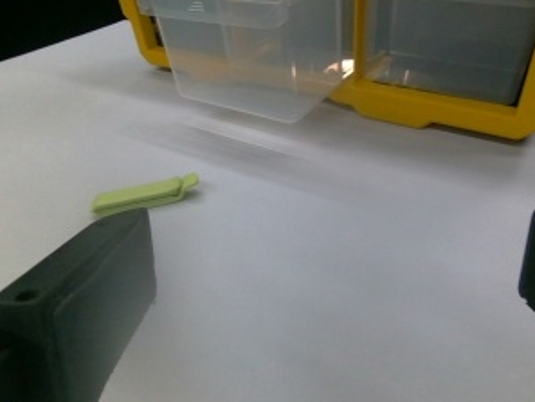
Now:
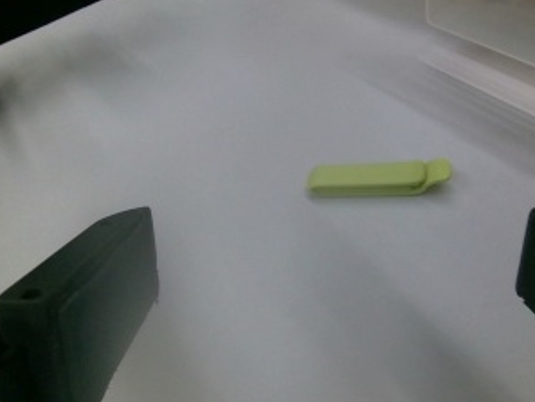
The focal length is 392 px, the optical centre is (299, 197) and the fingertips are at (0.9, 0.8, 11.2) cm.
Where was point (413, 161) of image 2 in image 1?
[172, 178]
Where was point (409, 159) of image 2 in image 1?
[169, 178]
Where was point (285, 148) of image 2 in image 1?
[74, 187]
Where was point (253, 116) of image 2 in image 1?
[43, 170]
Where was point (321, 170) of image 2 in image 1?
[103, 194]
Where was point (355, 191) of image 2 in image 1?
[131, 204]
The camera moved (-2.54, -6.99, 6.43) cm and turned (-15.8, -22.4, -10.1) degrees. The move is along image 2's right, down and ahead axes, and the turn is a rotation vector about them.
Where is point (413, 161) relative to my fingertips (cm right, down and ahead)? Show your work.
Match in image 1: (172, 178)
Lens distortion: small
Without the rotation = (172, 178) rotated by (15.8, 22.4, 10.1) degrees = (342, 59)
Shift in y = 59 - 161 = -102 px
Pixels from centre = 59 - 197 = -138 px
Depth = (focal length × move down - pixels from centre × move ahead) / shift = (392 × (-6.99) - (-138) × 6.43) / (-102) = (-2740.08 - (-887.34)) / (-102) = -1852.74 / (-102) = 18.2 cm
Right of the camera = (x - centre x) × depth / focal length = (413 - 299) × 18.2 / 392 = 5.3 cm
Down from the camera = (y - centre y) × depth / focal length = (161 - 197) × 18.2 / 392 = -1.7 cm
From the fingertips = (right, down, depth) - fingertips = (5.3, -1.7, 18.2) - (0.9, 0.8, 11.2) = (4.4, -2.5, 7.0) cm
If I closed now, would that point be between the fingertips? no
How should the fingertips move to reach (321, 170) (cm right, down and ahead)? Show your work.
Match in image 1: (103, 194)
Lens distortion: small
Without the rotation = (103, 194) rotated by (15.8, 22.4, 10.1) degrees = (278, 68)
Shift in y = 68 - 170 = -102 px
Pixels from centre = 68 - 197 = -129 px
Depth = (focal length × move down - pixels from centre × move ahead) / shift = (392 × (-6.99) - (-129) × 6.43) / (-102) = (-2740.08 - (-829.47)) / (-102) = -1910.61 / (-102) = 18.7 cm
Right of the camera = (x - centre x) × depth / focal length = (321 - 299) × 18.7 / 392 = 1.0 cm
Down from the camera = (y - centre y) × depth / focal length = (170 - 197) × 18.7 / 392 = -1.3 cm
From the fingertips = (right, down, depth) - fingertips = (1.0, -1.3, 18.7) - (0.9, 0.8, 11.2) = (0.1, -2.1, 7.5) cm
If I closed now, would that point be between the fingertips? no
